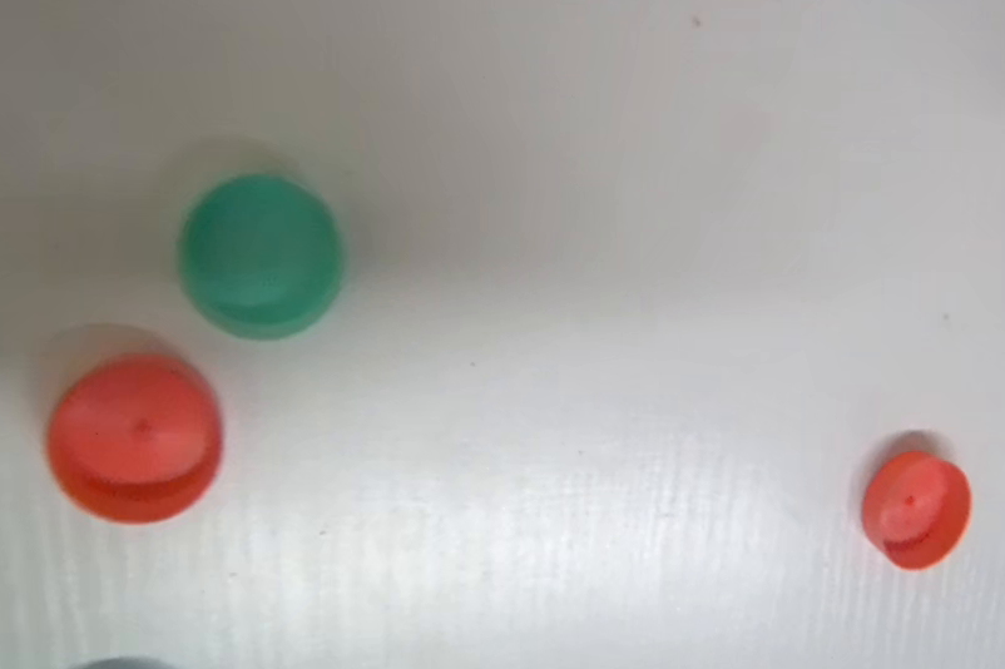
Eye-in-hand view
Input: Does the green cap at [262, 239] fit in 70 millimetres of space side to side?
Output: yes
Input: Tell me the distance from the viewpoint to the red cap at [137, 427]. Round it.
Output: About 14 centimetres.
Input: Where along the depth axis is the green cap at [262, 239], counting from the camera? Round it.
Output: Roughly 14 centimetres from the viewpoint.
